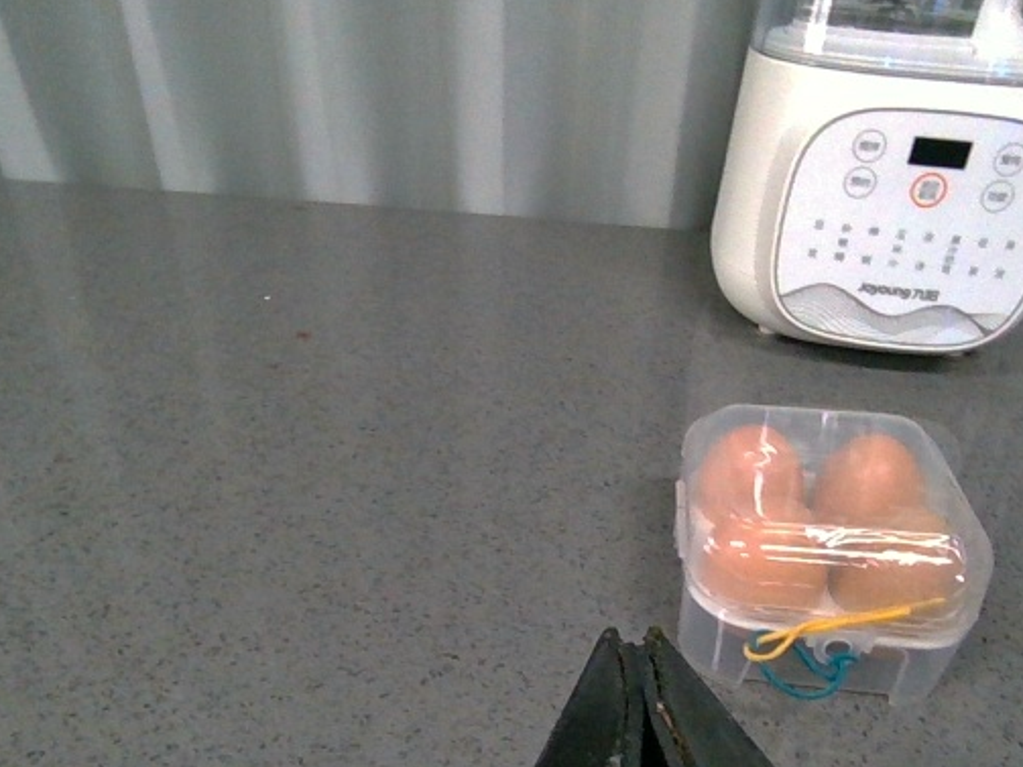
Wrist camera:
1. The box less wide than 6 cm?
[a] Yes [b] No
b
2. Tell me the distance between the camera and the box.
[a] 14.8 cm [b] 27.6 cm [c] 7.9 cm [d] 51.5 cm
b
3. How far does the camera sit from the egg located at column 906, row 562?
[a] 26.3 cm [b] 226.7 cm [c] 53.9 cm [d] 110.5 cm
a
